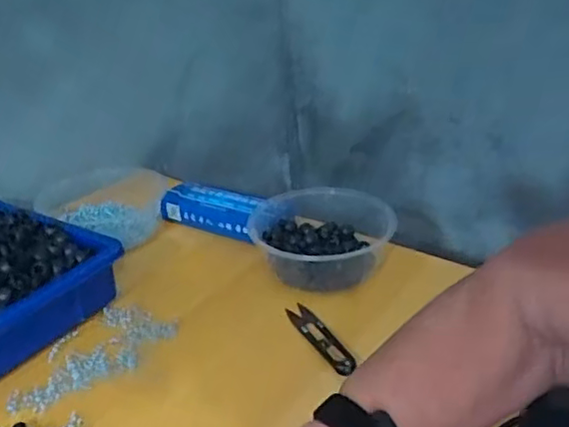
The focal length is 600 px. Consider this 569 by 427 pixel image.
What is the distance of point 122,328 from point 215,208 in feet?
0.649

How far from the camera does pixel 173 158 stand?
0.962 m

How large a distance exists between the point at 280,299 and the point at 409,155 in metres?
0.482

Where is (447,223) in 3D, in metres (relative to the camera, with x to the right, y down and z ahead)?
(0.277, 0.018, 1.024)

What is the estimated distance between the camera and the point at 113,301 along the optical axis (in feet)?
1.920

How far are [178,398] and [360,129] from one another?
2.500 ft

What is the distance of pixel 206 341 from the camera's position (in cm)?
52.6

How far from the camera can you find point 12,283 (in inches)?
19.85

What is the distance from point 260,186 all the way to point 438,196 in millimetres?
315

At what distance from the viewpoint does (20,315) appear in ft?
1.593

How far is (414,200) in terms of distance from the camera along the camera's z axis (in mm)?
1013

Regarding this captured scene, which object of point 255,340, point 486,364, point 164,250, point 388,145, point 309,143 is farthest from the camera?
point 309,143

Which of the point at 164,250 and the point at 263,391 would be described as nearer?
the point at 263,391

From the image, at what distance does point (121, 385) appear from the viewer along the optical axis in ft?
1.587

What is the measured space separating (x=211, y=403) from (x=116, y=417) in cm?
7.1

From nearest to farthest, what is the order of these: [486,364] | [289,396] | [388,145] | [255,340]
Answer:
[486,364] → [289,396] → [255,340] → [388,145]

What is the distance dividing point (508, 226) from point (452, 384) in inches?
28.82

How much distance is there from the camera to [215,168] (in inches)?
39.94

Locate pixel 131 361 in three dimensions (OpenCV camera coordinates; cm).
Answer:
(-12.8, 12.4, 50.6)

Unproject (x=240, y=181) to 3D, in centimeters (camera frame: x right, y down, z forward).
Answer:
(-7.9, -5.7, 106.9)

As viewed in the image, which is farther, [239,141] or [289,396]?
[239,141]

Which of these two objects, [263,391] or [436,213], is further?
[436,213]

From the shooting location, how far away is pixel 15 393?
472 mm
